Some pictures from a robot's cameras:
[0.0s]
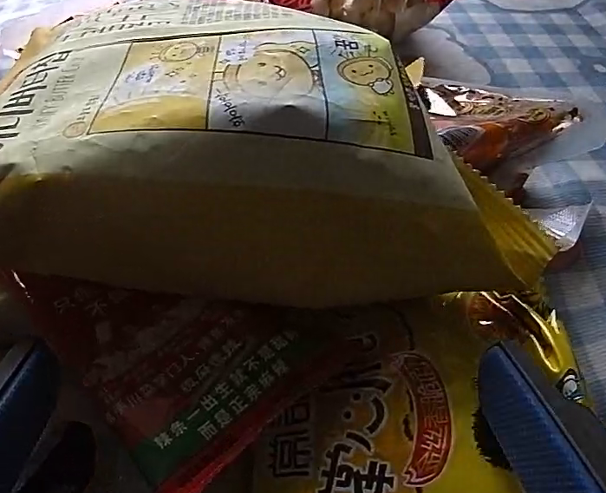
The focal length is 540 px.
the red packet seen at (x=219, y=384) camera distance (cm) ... 11.6
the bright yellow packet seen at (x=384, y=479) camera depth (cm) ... 10.5
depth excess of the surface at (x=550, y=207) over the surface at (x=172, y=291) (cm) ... 7.2
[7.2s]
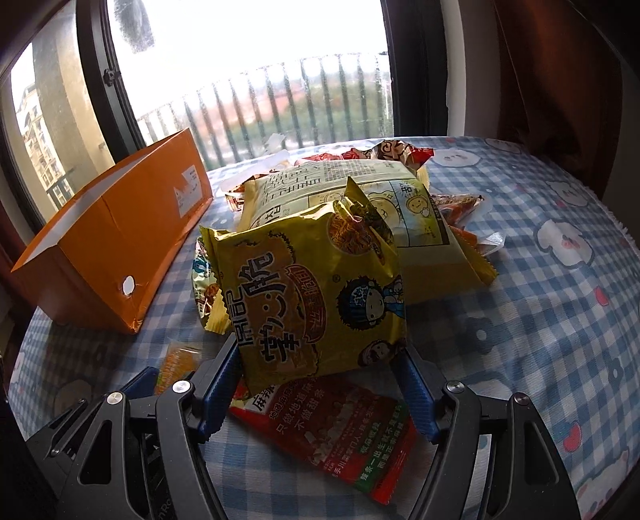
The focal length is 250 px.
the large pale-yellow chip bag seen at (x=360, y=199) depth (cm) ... 10.3
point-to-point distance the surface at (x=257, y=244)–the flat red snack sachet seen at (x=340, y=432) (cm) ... 9.9
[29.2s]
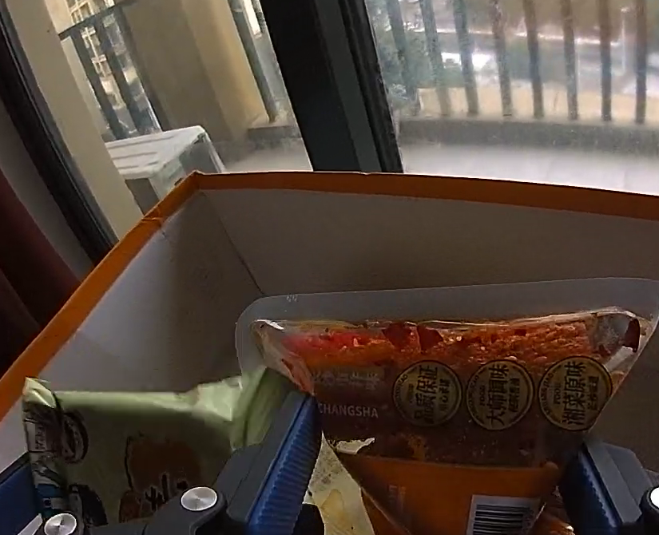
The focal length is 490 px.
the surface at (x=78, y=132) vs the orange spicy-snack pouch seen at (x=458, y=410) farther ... surface at (x=78, y=132)
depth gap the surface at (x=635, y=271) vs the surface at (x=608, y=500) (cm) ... 10.9
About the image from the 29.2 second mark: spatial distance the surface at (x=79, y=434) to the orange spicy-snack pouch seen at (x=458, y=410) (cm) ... 10.4
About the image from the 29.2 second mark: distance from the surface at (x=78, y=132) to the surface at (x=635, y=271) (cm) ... 119.5
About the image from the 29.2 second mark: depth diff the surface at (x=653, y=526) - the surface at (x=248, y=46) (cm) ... -224.6
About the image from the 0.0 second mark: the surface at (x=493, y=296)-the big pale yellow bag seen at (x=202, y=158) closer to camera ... big pale yellow bag seen at (x=202, y=158)
